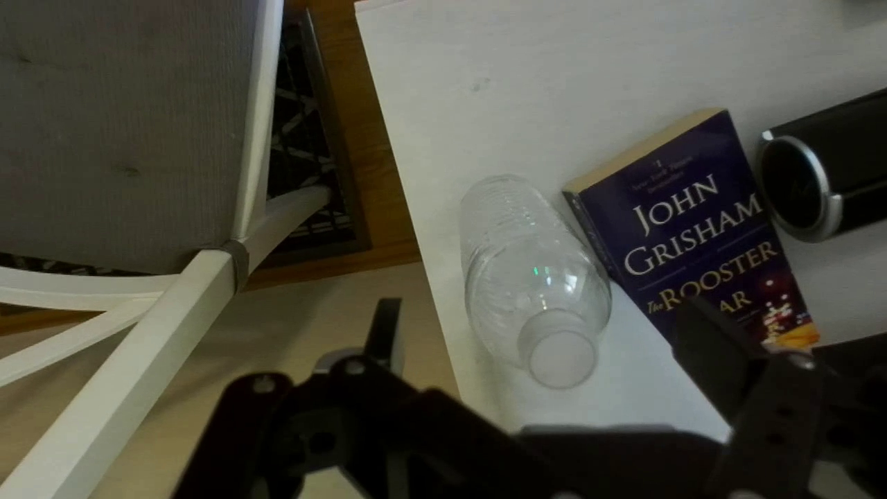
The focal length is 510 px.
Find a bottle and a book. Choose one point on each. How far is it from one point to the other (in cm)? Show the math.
Bottle: at (537, 283), depth ≈ 20.2 cm
Book: at (666, 206), depth ≈ 33.4 cm
Offset across the image ≈ 11.7 cm
Depth offset = 33.4 − 20.2 = 13.2 cm
Distance = √(offset across the image² + depth offset²) = √(11.7² + 13.2²) = 17.6 cm
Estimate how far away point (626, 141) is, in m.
0.351
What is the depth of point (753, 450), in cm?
8.0
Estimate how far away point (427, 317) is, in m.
0.839
